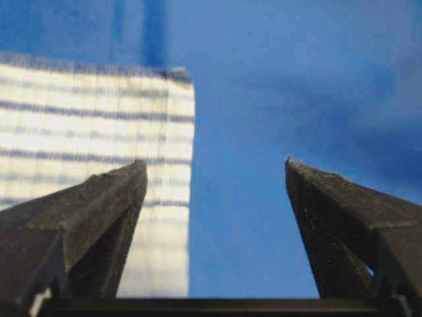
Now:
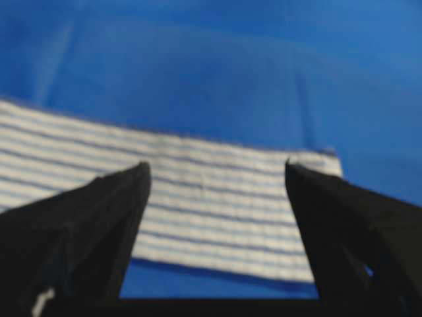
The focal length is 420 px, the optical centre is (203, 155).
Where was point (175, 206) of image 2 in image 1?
out of view
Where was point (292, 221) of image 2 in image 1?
hidden
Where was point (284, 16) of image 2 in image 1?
out of view
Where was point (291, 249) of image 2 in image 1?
hidden
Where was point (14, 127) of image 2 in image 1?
out of view
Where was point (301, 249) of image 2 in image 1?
hidden
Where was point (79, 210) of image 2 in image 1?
on the gripper
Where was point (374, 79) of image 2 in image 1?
out of view
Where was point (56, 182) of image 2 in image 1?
out of view
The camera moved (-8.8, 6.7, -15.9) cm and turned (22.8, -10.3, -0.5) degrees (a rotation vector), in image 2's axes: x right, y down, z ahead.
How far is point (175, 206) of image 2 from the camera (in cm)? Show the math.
Same point in image 1: out of view, so can't triangulate
Estimated depth ≈ 38.4 cm
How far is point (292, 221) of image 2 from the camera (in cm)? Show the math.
Same point in image 1: hidden, so can't triangulate
Estimated depth ≈ 38.5 cm
